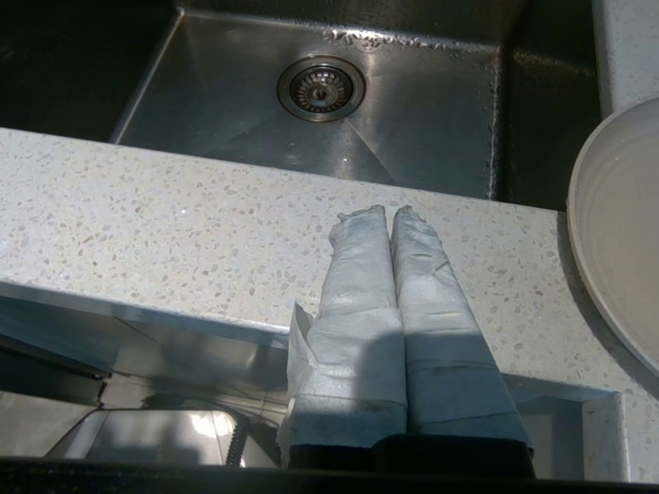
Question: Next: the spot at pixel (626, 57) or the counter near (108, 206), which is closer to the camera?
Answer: counter near (108, 206)

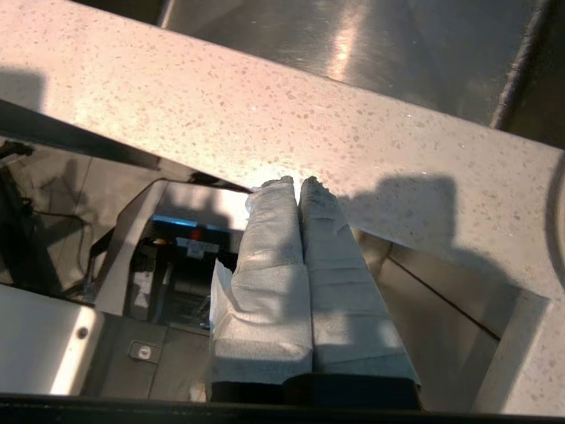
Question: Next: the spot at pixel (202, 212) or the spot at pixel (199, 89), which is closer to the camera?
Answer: spot at pixel (199, 89)

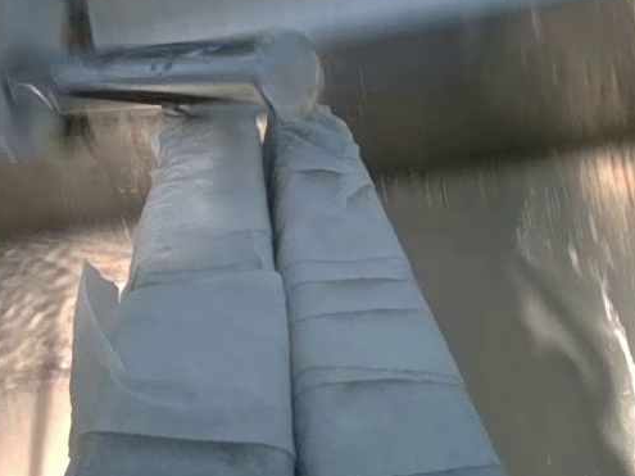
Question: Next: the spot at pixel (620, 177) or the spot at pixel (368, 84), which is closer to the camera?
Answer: spot at pixel (368, 84)

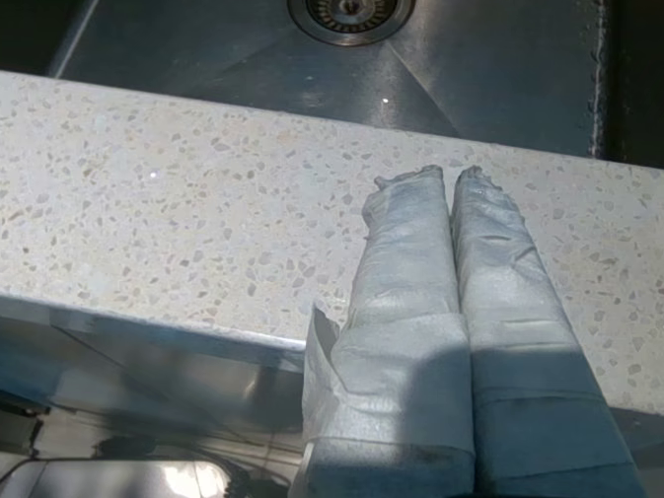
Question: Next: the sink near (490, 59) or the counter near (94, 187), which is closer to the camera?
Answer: counter

